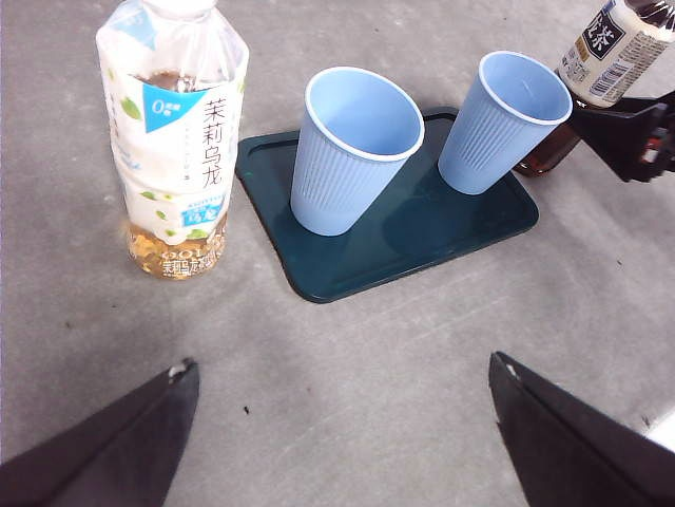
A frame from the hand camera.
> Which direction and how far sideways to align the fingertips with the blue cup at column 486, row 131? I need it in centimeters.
Estimate: 11.4 cm to the right.
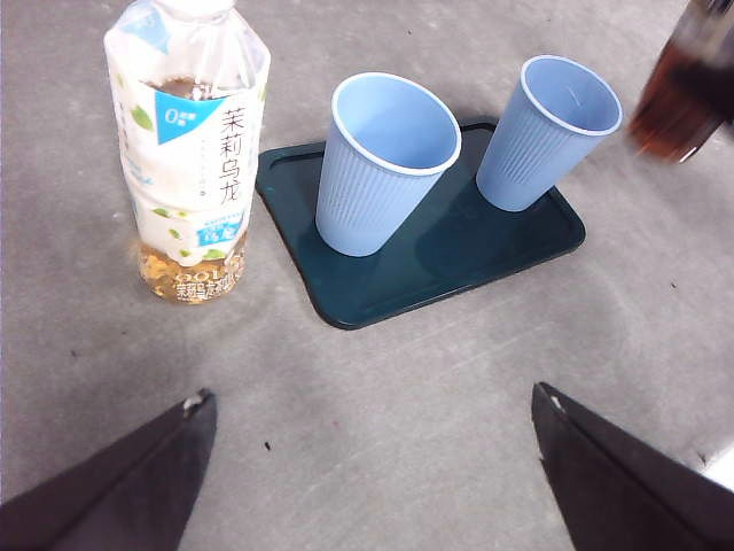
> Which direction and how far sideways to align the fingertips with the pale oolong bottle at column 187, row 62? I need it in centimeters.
Estimate: 7.2 cm to the left.
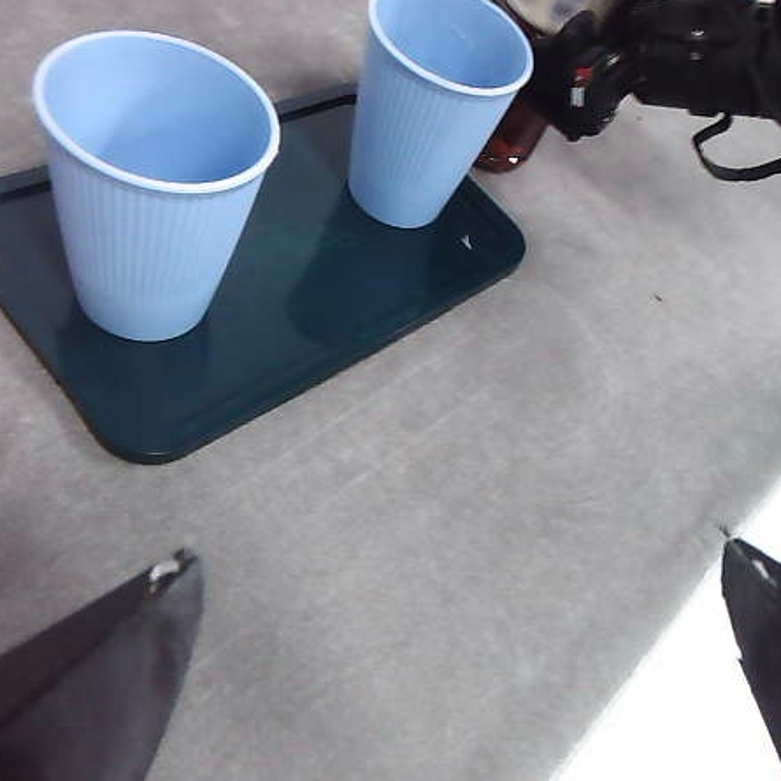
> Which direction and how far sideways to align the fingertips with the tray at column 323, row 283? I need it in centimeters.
Estimate: 7.4 cm to the left.
